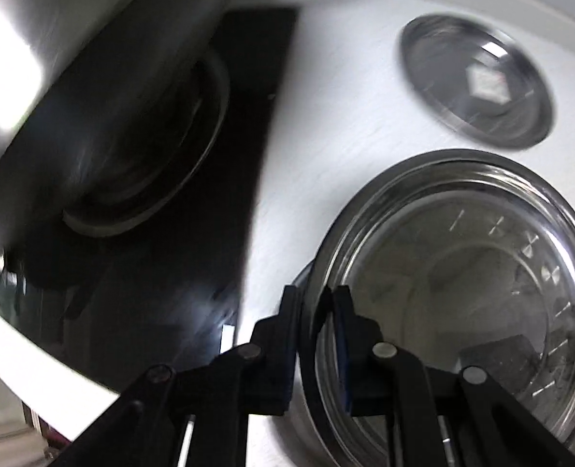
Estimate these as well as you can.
Operator: Which of pixel (x=442, y=297) and pixel (x=308, y=442) is at the greater distance from the camera?
Robot: pixel (x=308, y=442)
Operator: Would you say pixel (x=266, y=208) lies more than 5.8 inches from where the camera is? (Y/N)
Robot: Y
Operator: How far from the camera would you say pixel (x=438, y=77) is, in inches?
Robot: approximately 8.4 inches
Operator: Could you estimate how far pixel (x=538, y=301) is from the camera, in inches?
Robot: approximately 4.7 inches
Operator: So how far away from us is pixel (x=363, y=345) in this picture, in inches?
Robot: approximately 3.1 inches
Operator: Distance of pixel (x=296, y=204) from the lens, in inches?
Robot: approximately 7.9 inches
